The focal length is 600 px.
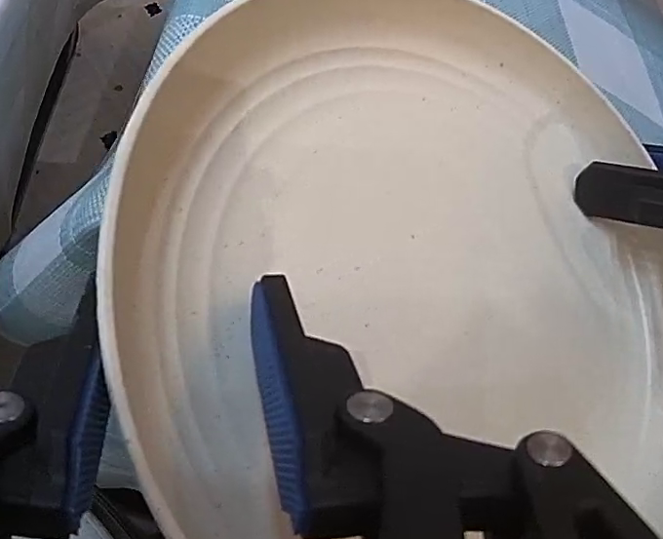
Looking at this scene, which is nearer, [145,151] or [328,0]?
[145,151]

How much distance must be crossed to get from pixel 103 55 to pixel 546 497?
0.770 meters

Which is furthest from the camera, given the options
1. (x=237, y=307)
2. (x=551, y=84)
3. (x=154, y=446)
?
(x=551, y=84)

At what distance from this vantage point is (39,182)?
0.609 m

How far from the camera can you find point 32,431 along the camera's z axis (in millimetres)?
73

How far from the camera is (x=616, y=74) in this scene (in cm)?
30.8

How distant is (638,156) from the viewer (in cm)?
20.9

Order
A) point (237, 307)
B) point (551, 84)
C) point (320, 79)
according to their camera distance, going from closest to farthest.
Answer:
1. point (237, 307)
2. point (320, 79)
3. point (551, 84)

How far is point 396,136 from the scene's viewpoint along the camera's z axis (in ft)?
0.597

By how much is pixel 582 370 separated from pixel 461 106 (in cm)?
9.8

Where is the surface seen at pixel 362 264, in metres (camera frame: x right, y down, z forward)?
(0.008, -0.001, 0.165)

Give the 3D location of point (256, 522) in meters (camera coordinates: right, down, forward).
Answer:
(-0.013, 0.055, 0.121)

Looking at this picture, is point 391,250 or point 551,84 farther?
point 551,84

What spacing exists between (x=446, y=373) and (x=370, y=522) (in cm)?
9.6

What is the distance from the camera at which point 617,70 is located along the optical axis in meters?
0.311

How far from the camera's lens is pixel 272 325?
0.105 metres

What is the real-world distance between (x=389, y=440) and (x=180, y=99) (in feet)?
0.307

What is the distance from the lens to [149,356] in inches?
4.51

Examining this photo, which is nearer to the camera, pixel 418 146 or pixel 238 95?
pixel 238 95

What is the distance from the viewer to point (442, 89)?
195mm

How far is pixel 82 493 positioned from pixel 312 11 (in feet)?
0.469

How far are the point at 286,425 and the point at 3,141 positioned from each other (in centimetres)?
31.8

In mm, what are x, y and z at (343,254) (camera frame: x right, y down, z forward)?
(3, -4, 163)
